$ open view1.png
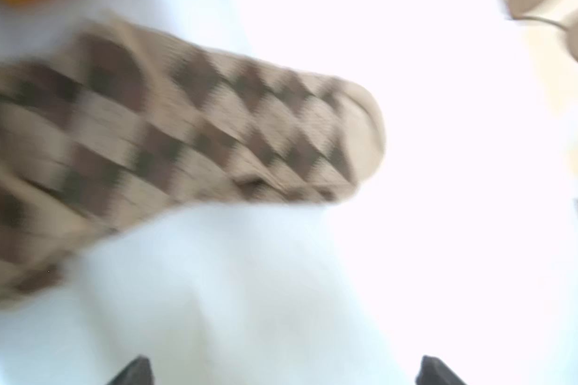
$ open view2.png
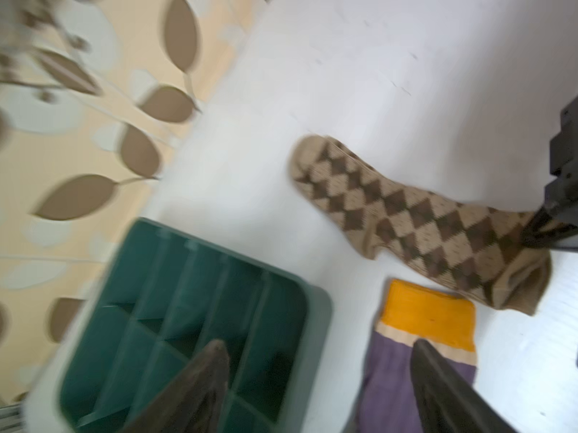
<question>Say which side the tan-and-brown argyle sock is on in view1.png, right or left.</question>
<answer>left</answer>
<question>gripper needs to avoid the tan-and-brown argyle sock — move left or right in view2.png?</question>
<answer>left</answer>
